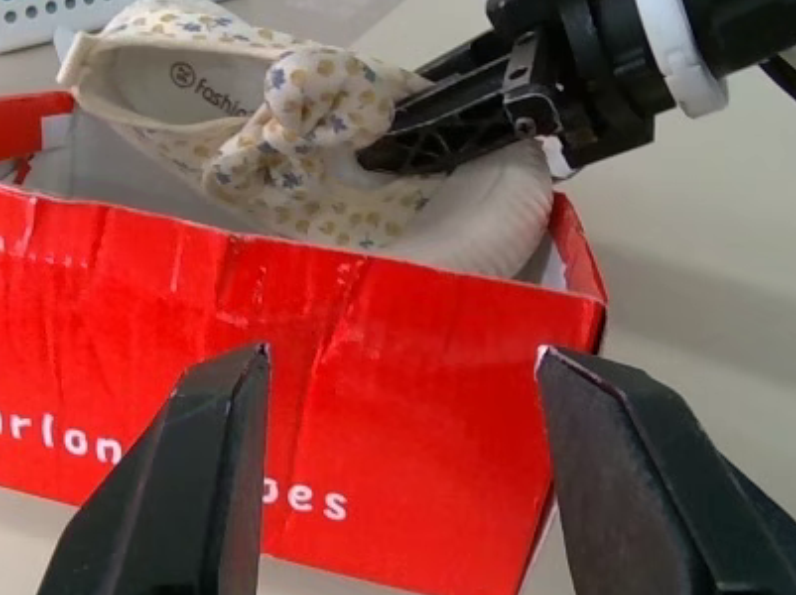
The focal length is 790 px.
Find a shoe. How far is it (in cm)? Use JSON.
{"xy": [261, 114], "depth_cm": 24.6}
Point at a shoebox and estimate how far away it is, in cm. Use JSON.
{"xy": [0, 286], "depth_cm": 19.3}
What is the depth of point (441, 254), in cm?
22.9
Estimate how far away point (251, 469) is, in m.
0.083
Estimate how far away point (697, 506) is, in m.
0.066
